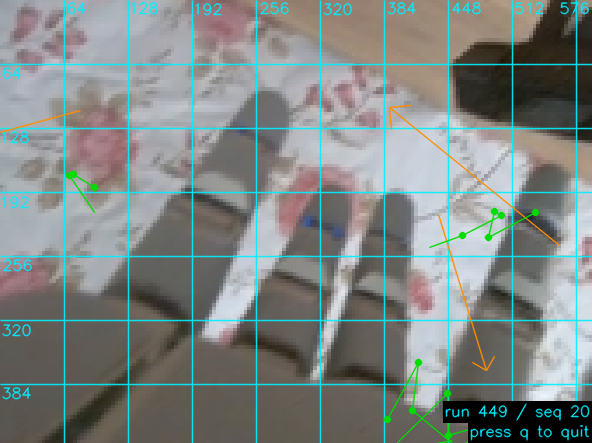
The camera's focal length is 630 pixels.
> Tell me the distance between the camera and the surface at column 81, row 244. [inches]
22.4
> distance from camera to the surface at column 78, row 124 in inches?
23.3
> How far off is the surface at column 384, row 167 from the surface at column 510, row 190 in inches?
5.6
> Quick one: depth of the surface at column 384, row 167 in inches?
24.8
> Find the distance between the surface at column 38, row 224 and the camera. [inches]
22.4
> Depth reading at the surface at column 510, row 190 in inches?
25.7
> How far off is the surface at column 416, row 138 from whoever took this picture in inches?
25.3
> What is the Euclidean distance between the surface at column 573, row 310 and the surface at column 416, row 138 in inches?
9.5
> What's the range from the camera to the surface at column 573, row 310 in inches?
25.1
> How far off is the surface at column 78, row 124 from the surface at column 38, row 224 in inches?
3.3
